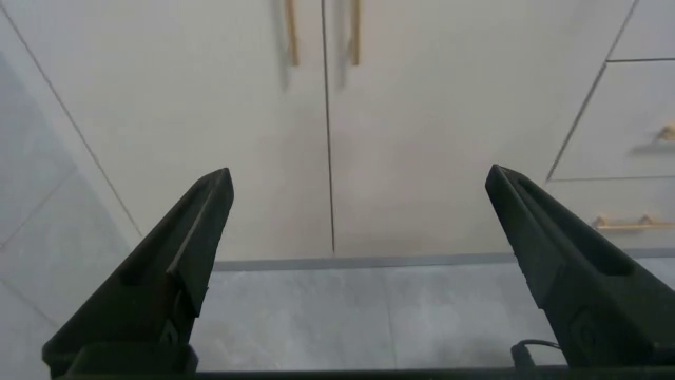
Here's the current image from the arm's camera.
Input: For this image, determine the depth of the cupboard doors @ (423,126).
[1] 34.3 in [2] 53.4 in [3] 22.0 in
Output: [3]
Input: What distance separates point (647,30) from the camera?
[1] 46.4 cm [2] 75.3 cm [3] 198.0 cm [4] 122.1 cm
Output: [1]
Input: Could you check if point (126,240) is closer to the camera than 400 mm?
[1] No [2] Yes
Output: [1]
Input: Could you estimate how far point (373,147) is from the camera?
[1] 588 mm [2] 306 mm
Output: [1]
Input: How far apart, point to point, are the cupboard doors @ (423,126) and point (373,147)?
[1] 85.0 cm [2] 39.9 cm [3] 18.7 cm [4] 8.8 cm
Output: [4]
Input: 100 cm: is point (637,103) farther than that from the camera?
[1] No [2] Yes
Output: [1]
